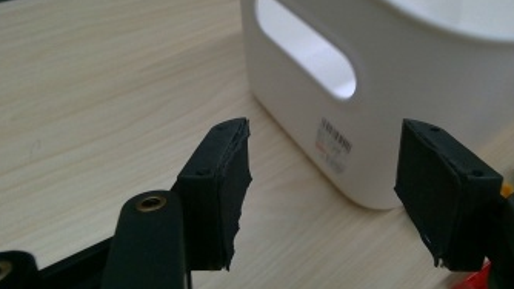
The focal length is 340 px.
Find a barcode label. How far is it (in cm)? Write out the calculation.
Location: (331, 142)
Endpoints: (317, 132), (346, 160)
Span in pixels = √((346 − 317)² + (160 − 132)²) = 40 px
True span ≈ 2.4 cm
Distance = focal length × true span / span in pixels = 340 × 2.4 / 40 = 20.4 cm
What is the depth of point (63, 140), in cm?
24.6
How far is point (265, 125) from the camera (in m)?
0.27
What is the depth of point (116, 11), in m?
0.35
